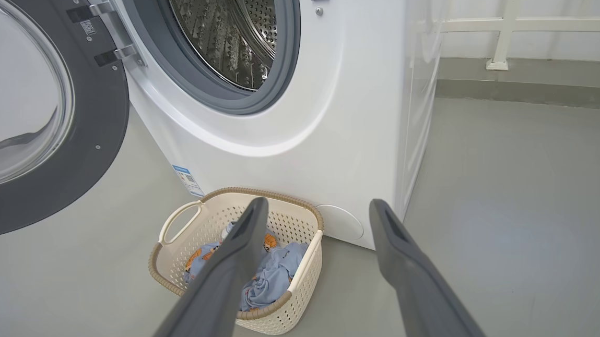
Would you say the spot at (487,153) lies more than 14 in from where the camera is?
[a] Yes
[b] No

[a]

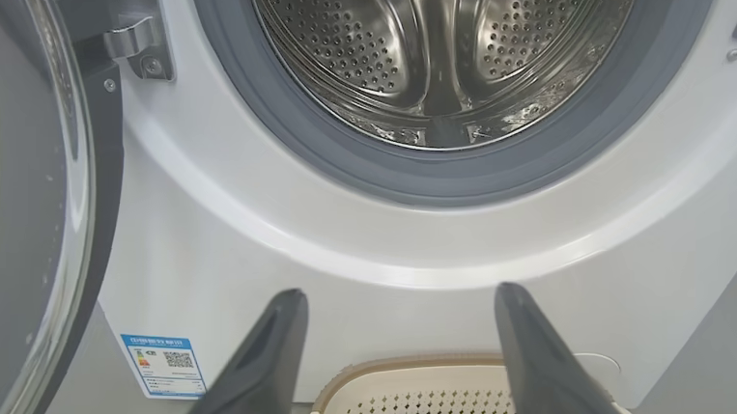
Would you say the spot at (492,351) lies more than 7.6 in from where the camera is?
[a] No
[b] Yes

[b]

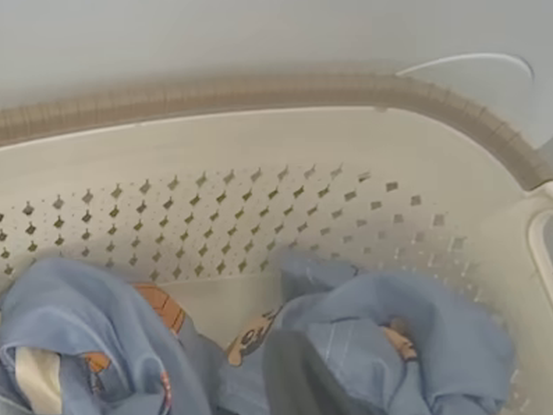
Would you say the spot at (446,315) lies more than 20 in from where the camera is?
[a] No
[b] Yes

[a]

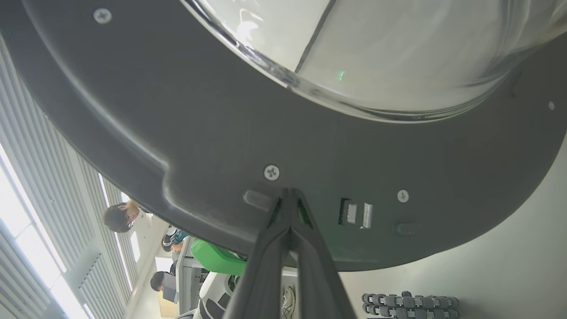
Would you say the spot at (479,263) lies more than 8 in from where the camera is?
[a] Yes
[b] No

[a]

